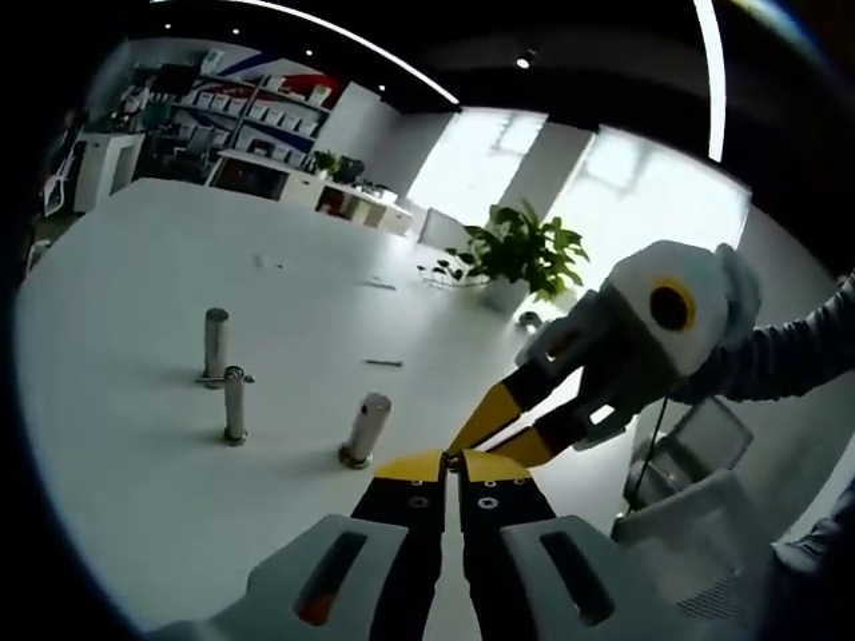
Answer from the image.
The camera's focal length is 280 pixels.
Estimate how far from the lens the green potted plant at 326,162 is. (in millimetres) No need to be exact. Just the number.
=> 2579
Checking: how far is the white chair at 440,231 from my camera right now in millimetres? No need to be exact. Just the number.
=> 1733
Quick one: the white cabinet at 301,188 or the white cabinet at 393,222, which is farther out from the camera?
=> white cabinet at 393,222
